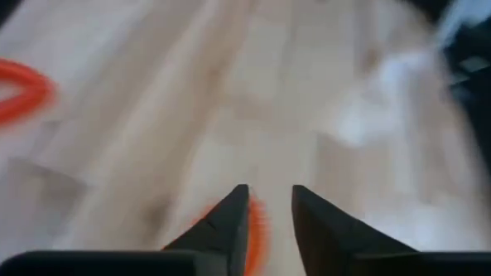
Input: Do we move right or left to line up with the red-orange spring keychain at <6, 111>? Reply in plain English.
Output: The red-orange spring keychain at <6, 111> lies to the gripper's left.
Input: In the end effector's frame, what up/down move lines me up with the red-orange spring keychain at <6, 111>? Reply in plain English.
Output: The gripper's vertical error to the red-orange spring keychain at <6, 111>, expressed in its own frame, is 0.029 m up.
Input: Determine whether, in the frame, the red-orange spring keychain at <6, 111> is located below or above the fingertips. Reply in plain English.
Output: In the frame, the red-orange spring keychain at <6, 111> is above the fingertips.
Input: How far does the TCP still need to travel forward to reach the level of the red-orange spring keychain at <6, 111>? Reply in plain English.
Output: The axial distance from the jaws to the red-orange spring keychain at <6, 111> is 0.037 m.
